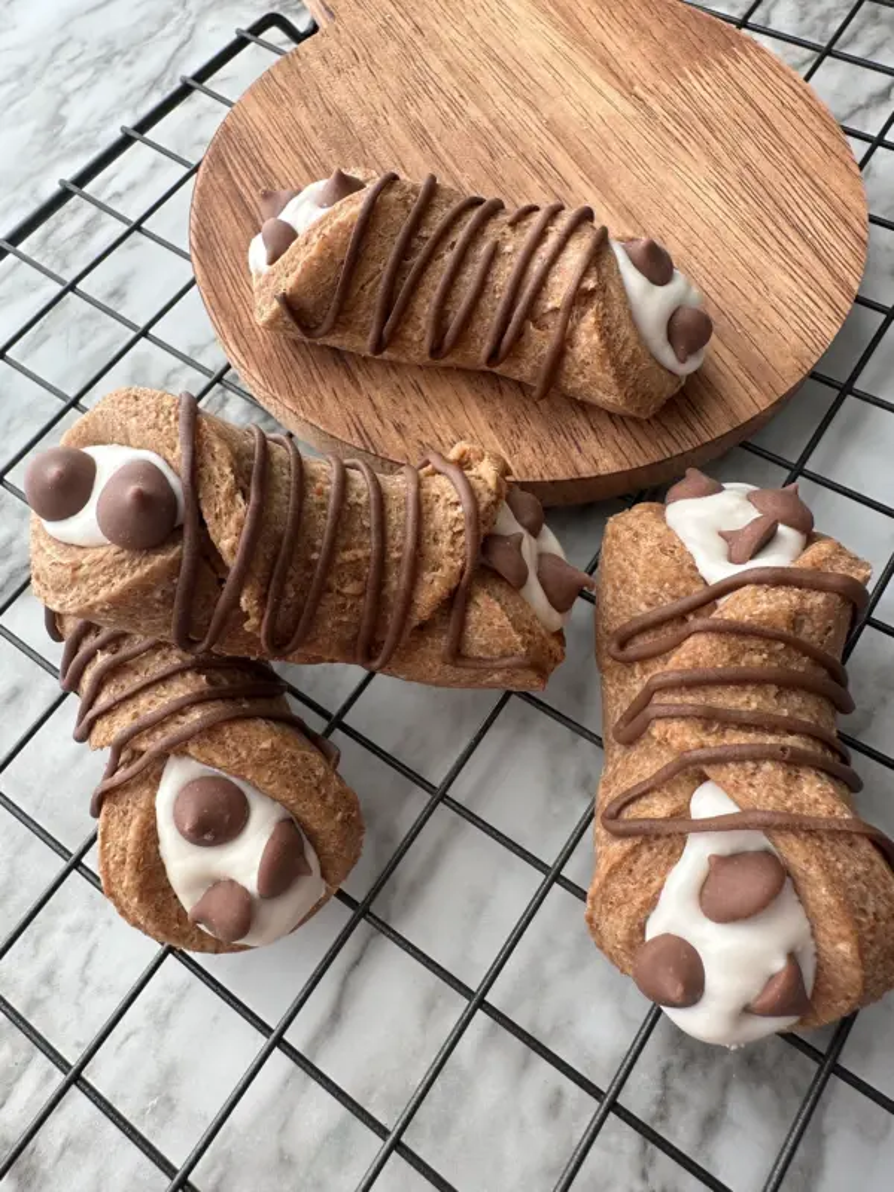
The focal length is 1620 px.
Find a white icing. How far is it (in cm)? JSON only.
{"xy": [732, 940], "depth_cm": 19.7}
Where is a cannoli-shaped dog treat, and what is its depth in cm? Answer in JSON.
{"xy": [294, 550], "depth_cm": 21.2}
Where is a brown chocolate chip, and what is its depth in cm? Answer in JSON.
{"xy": [137, 507], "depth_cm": 20.0}
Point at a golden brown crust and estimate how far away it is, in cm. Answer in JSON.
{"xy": [340, 604], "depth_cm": 21.7}
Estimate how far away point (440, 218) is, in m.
0.25
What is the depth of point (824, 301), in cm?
25.6
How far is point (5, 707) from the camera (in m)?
0.27
